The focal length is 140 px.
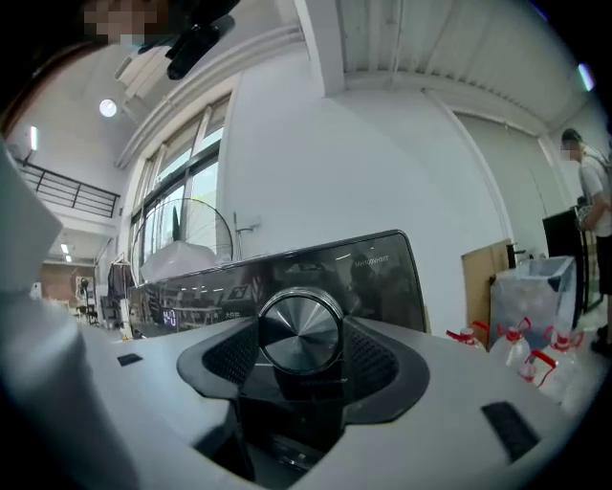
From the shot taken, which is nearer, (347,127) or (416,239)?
(416,239)

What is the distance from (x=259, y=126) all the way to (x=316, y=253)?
157.1cm

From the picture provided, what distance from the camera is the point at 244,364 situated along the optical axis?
0.069 m

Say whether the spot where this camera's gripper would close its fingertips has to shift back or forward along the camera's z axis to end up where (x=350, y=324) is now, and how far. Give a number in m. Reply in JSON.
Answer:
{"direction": "back", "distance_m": 0.024}

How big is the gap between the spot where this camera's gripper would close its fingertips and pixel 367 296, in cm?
6.2

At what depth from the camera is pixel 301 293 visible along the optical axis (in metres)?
0.096

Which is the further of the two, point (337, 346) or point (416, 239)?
point (416, 239)

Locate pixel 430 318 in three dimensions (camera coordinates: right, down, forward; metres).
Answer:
(0.775, 0.450, 0.663)

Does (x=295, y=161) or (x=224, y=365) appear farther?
(x=295, y=161)

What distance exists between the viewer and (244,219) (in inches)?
39.80

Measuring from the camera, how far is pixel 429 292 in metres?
0.690

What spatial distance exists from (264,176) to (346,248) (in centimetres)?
110.0

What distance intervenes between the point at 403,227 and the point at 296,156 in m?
0.883

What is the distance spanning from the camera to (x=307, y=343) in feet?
0.292

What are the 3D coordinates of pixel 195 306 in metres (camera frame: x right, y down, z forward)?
(-0.104, 0.059, 0.114)

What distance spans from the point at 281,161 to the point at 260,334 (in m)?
1.164

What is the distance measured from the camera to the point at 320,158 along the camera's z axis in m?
0.943

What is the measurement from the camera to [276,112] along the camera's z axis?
1107mm

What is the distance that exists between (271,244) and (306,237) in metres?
0.242

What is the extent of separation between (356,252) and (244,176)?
4.036ft

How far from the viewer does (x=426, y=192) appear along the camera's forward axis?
2.492 feet

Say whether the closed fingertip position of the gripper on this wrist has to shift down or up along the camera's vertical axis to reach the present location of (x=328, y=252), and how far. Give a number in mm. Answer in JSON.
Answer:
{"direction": "up", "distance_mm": 47}

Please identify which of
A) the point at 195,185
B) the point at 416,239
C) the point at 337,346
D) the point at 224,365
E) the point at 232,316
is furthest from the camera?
the point at 195,185

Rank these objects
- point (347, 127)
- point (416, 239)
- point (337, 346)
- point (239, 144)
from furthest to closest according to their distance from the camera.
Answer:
1. point (239, 144)
2. point (347, 127)
3. point (416, 239)
4. point (337, 346)

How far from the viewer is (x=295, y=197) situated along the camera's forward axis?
94.7 cm

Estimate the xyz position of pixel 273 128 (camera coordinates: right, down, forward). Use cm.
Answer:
(-27.0, -103.7, 107.8)

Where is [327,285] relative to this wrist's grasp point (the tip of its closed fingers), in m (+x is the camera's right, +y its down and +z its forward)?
(0.028, -0.017, 0.018)
